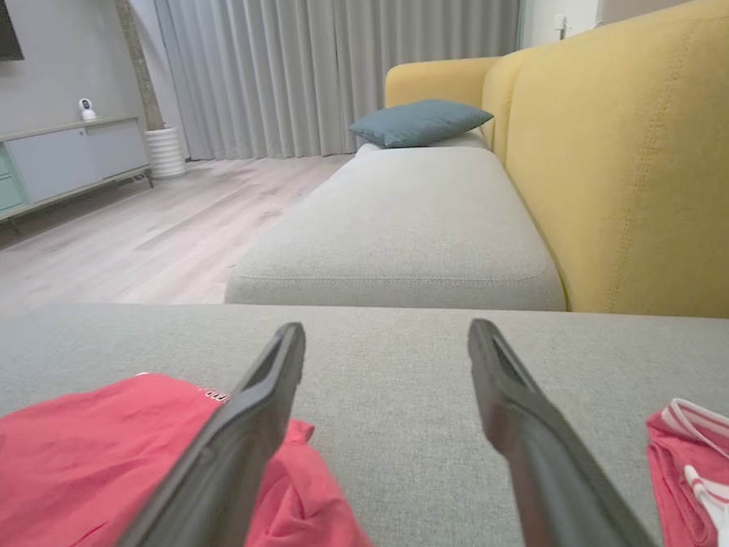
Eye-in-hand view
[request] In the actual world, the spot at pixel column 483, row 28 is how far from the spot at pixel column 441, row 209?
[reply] 3101 millimetres.
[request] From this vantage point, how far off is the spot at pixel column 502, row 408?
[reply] 77 millimetres.
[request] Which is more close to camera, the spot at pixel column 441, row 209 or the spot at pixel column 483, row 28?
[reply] The spot at pixel column 441, row 209.
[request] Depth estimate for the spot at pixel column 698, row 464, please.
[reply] 207 millimetres.
